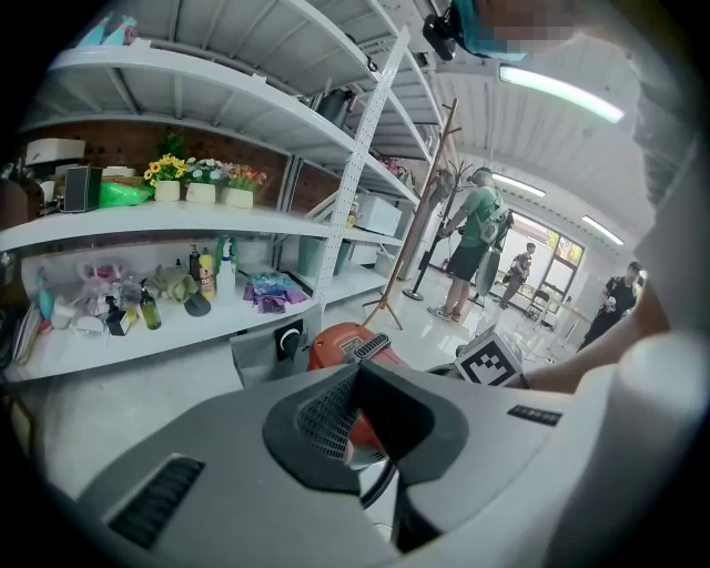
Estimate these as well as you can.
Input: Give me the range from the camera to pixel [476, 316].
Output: 212.0 centimetres
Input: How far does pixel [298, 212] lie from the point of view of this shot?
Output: 127.8 centimetres
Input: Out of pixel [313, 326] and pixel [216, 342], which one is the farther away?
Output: pixel [216, 342]
